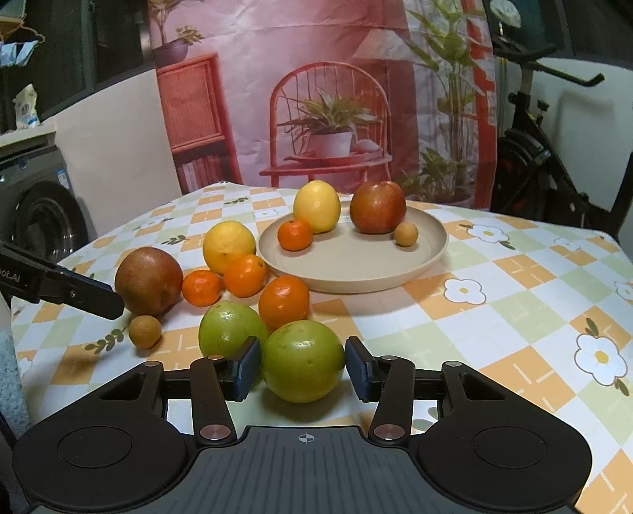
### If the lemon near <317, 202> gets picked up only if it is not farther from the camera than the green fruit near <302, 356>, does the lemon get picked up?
no

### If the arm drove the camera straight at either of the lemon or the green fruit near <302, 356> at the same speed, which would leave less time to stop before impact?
the green fruit

